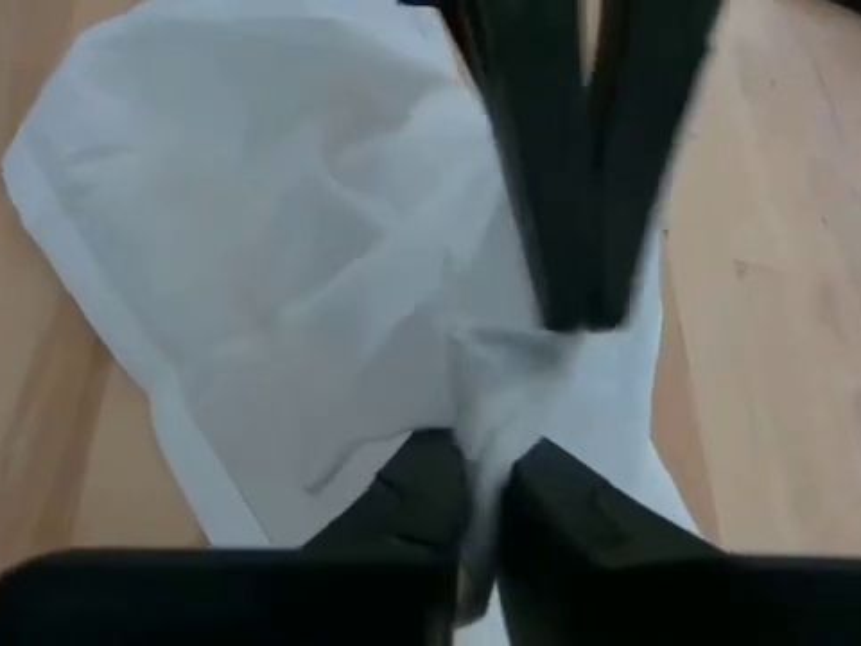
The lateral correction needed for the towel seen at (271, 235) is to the left.
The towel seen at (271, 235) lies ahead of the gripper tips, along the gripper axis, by 11 centimetres.
